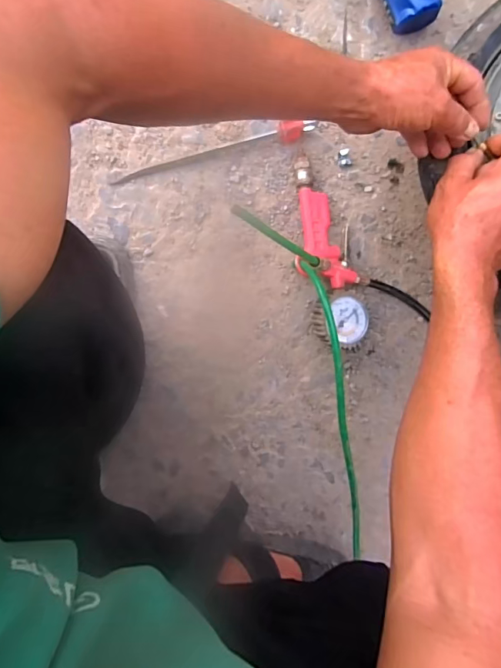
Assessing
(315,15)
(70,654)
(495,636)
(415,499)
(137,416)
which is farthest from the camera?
(137,416)

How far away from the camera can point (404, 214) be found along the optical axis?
20.87 inches

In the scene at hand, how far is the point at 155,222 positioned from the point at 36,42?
1.285 feet

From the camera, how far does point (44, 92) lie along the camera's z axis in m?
0.163

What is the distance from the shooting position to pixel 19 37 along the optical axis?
160 mm

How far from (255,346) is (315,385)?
0.095 metres

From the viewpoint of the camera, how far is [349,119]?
1.092ft

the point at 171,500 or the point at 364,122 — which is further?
the point at 171,500

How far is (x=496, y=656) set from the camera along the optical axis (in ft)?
0.929

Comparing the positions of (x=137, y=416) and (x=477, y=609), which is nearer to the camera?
(x=477, y=609)

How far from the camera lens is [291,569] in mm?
625

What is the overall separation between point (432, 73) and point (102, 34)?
0.264 meters

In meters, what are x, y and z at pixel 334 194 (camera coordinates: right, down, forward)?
(0.109, -0.186, 0.531)

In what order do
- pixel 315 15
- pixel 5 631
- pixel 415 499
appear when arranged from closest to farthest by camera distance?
pixel 5 631
pixel 415 499
pixel 315 15

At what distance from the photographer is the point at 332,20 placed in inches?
18.70

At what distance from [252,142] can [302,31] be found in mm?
152

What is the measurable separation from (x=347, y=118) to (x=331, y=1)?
0.905 ft

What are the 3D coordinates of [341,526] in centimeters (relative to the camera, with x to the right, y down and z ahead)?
(12.6, 25.1, 64.6)

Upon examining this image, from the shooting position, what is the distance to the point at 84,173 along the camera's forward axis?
1.785 feet

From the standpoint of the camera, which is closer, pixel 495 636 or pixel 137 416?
pixel 495 636

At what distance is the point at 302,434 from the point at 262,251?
25.7 cm

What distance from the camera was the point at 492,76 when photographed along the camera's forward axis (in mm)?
399

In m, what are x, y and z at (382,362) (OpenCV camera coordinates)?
(0.176, 0.028, 0.587)
